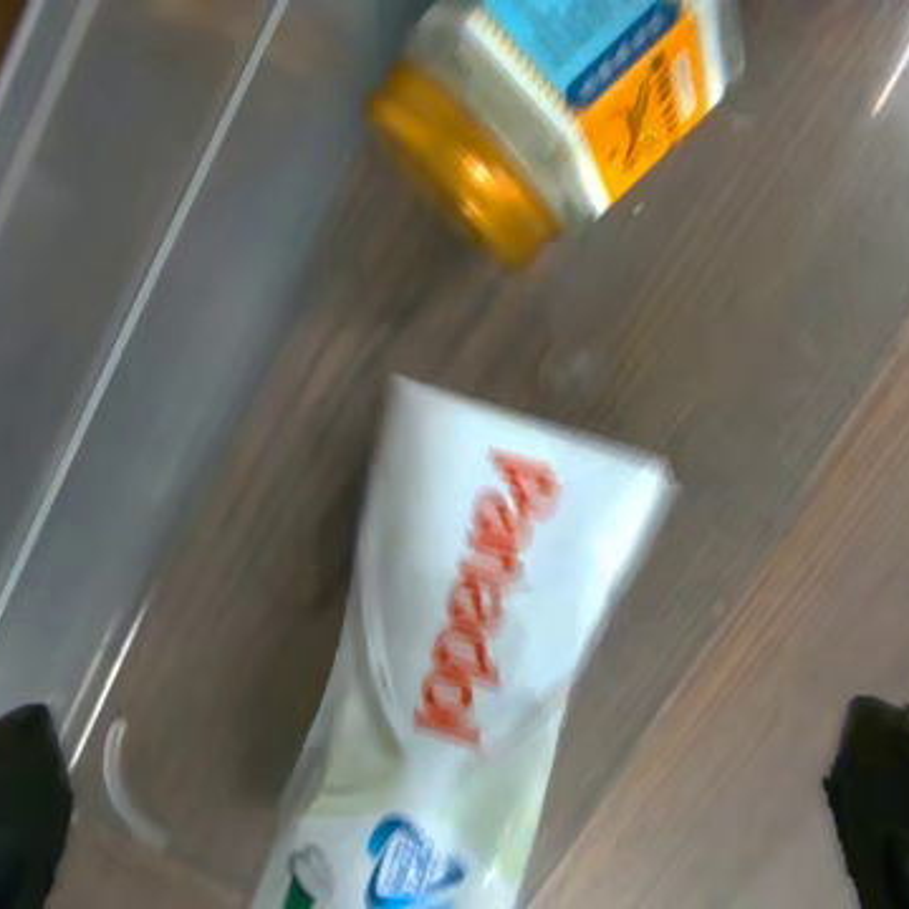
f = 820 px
1. The container at (541, 97): nearer than 59 millimetres to the end effector's fingertips? Format: JSON
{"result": false}
